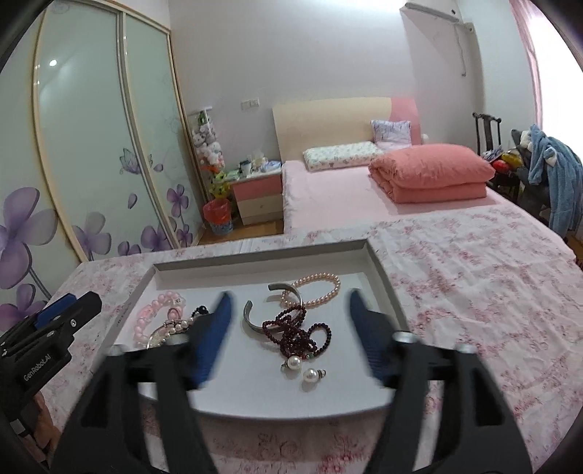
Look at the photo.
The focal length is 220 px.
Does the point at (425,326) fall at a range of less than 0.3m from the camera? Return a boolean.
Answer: true
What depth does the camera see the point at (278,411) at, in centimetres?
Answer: 14.5cm
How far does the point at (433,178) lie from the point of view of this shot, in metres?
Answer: 0.946m
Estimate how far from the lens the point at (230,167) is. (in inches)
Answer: 85.4in
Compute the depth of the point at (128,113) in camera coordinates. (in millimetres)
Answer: 1056mm
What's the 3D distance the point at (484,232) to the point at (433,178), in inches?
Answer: 31.8in
